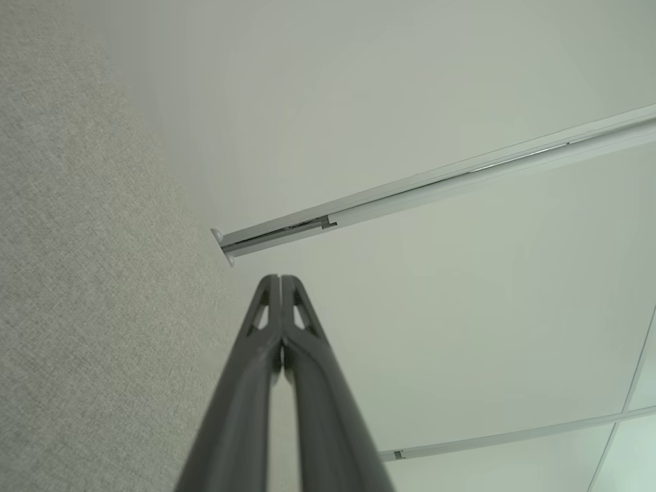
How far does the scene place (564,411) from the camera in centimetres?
115.3

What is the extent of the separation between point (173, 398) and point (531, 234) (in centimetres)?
84.6

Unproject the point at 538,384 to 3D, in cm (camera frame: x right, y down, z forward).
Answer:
(66.5, 43.9, 110.5)

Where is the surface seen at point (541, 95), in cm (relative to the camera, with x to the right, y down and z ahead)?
(40.4, -28.7, 68.5)

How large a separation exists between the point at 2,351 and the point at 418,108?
2.312ft

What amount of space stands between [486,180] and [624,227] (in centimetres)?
37.3

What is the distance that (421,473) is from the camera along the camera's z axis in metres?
1.34

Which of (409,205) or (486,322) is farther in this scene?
(486,322)

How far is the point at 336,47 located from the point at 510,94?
0.34 metres

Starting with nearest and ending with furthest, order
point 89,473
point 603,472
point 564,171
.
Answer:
point 89,473
point 564,171
point 603,472

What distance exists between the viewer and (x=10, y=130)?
16.4 cm

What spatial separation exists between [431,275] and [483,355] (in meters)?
0.36

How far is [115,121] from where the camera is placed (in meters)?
0.28

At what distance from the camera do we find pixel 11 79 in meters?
0.17

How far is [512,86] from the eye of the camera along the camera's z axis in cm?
67.2

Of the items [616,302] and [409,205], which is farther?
[616,302]

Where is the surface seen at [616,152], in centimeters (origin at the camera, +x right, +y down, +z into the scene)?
(59.2, -19.4, 74.7)

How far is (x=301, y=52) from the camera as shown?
60.5cm

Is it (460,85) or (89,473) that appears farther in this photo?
(460,85)

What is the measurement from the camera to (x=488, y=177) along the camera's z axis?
0.75 metres

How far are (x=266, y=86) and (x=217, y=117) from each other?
0.11 metres

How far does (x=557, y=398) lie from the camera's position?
3.743 ft

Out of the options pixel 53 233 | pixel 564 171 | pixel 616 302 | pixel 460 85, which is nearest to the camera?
pixel 53 233
